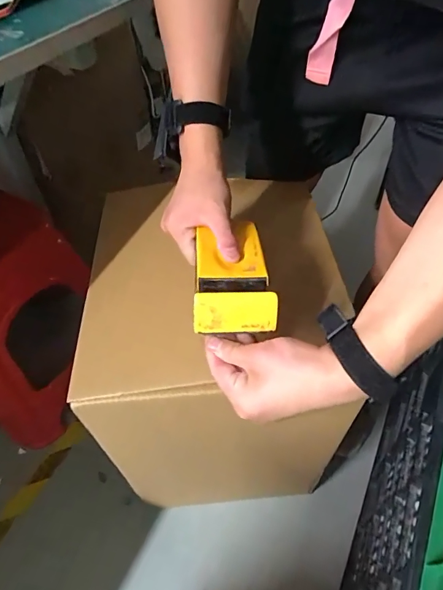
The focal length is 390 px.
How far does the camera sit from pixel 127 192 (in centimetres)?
61.9

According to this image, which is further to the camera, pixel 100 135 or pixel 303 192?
pixel 100 135

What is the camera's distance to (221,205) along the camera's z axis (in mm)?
393

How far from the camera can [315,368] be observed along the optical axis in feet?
0.961

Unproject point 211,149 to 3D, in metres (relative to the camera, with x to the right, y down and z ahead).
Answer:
(-0.010, -0.150, 0.399)

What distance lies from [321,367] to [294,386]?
2.6 centimetres

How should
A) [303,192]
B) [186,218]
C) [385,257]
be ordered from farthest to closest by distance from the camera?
[303,192], [385,257], [186,218]

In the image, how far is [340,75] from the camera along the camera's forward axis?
483mm

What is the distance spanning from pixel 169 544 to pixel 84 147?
0.946m

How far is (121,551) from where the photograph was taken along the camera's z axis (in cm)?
74.9

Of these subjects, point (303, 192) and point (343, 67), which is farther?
point (303, 192)

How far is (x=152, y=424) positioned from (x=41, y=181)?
0.638 meters

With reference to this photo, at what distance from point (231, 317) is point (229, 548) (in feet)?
2.045

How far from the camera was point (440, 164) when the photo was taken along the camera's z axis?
0.467 m

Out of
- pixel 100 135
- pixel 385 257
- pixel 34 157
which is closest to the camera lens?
pixel 385 257

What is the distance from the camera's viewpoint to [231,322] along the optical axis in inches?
13.55

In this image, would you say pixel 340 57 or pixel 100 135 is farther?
pixel 100 135

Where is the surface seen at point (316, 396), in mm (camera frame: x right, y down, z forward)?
(72, 77, 292)

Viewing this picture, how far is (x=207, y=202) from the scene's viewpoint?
397 millimetres

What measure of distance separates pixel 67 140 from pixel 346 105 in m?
0.725

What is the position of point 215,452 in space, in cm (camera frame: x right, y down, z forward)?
(-1.1, 26.6, 65.2)

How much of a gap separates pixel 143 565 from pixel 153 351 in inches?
20.95

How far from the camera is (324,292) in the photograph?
1.626ft
